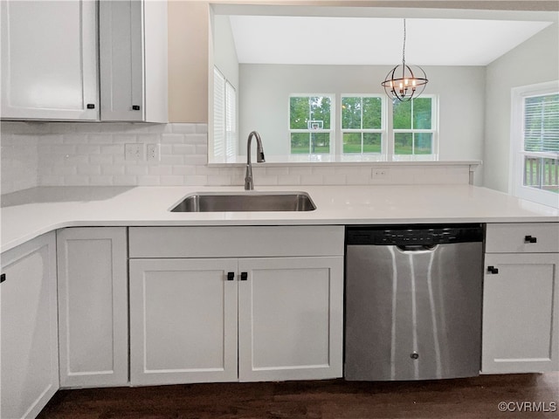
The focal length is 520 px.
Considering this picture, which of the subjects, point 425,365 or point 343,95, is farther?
point 343,95

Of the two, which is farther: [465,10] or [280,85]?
[280,85]

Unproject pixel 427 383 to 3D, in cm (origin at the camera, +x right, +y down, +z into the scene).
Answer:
(67, 78, 234)

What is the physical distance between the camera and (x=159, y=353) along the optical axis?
213 cm

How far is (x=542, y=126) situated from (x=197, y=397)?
655cm

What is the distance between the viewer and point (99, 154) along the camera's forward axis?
9.66 ft

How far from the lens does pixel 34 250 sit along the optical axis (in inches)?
72.8

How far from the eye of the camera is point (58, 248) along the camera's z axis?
204 cm

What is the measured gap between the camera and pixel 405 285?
2.14 m

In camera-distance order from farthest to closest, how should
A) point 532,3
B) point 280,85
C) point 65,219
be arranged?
point 280,85, point 532,3, point 65,219

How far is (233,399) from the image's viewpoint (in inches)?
87.0

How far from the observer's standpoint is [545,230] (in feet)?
7.08

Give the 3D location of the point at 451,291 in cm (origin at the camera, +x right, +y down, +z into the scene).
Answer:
(71, 34, 216)

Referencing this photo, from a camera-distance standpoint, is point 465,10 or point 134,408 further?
point 465,10

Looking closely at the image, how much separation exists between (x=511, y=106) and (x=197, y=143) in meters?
6.33

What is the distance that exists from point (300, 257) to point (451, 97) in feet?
24.6

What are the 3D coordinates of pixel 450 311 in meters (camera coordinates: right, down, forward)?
(0.71, 0.43, 2.17)

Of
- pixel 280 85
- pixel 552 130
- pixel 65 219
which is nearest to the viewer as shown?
pixel 65 219

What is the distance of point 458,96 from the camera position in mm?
8742

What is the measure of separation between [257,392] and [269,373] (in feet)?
0.54

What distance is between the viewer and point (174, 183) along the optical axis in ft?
9.89

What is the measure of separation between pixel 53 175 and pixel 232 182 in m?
1.01

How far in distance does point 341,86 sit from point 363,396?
7056mm
